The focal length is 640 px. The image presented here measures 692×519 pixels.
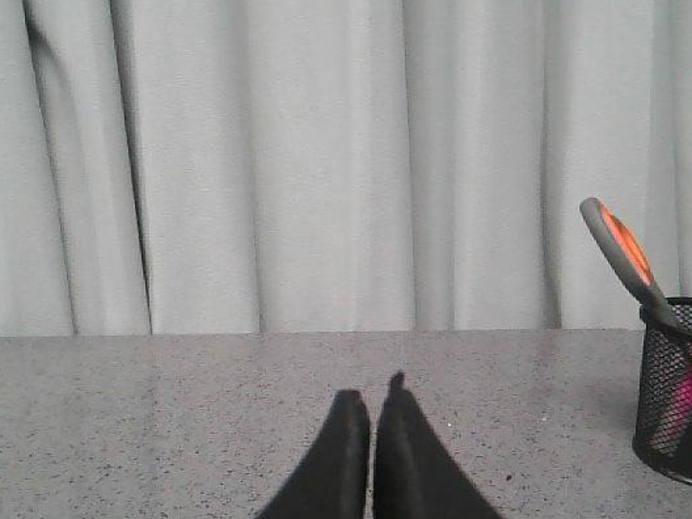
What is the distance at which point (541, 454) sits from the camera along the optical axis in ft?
1.397

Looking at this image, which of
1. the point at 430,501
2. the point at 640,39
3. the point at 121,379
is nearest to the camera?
the point at 430,501

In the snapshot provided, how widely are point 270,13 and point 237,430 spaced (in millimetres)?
386

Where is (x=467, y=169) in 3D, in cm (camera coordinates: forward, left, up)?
(61.9, -11.7, 8.7)

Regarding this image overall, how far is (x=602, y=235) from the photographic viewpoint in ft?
1.303

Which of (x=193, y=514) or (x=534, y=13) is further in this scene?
(x=534, y=13)

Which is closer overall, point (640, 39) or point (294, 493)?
point (294, 493)

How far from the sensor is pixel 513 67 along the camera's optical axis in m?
0.605

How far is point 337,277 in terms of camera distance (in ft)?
2.156

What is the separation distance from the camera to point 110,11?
58.3 centimetres

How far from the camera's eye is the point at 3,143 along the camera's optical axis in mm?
595

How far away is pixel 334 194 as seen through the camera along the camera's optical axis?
2.110 ft

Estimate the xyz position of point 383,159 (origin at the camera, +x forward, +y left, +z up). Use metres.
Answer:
(0.604, -0.035, 0.094)

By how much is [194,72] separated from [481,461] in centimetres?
40.8

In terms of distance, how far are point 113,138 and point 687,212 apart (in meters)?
0.588

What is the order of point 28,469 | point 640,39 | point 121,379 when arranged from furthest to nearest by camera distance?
point 640,39 > point 121,379 > point 28,469

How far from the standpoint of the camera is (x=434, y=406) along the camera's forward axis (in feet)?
1.621

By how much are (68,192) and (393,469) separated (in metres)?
0.602

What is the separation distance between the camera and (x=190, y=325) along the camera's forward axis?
64.8 cm

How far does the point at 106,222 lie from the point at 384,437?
1.880 ft

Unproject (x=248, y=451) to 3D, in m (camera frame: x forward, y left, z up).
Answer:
(0.432, 0.064, -0.126)

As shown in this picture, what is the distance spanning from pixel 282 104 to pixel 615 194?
13.45 inches
